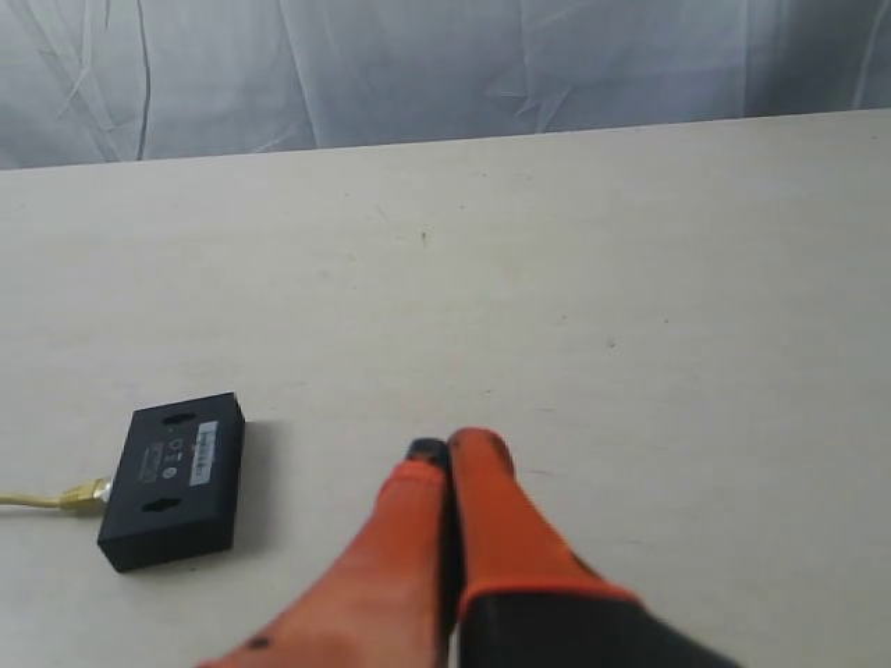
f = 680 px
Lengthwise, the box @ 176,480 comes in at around 3 inches.
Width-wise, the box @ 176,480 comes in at 2 inches.
